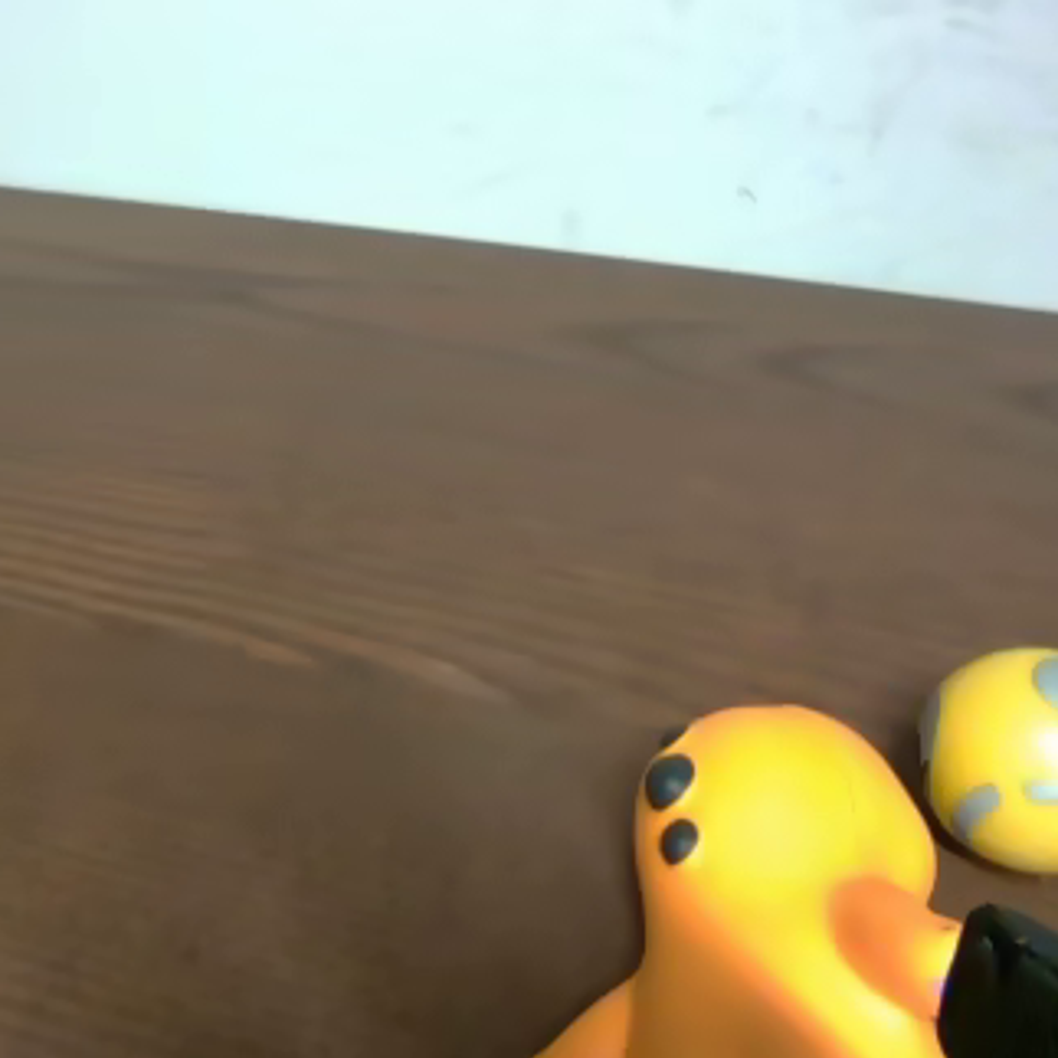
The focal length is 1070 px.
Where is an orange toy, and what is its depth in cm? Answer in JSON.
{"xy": [761, 1046], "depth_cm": 18.8}
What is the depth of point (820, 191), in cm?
54.7
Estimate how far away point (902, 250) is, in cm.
55.5
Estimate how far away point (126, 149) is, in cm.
61.7
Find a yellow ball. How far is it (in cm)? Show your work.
Position in the image: (1039, 732)
Opposite edges: (1044, 650), (1044, 872)
Size in the image = 872 - 650 = 222 px
Actual size ≈ 5.6 cm
Distance = focal length * actual size / size in the image = 1070 * 5.6 / 222 = 27.0 cm
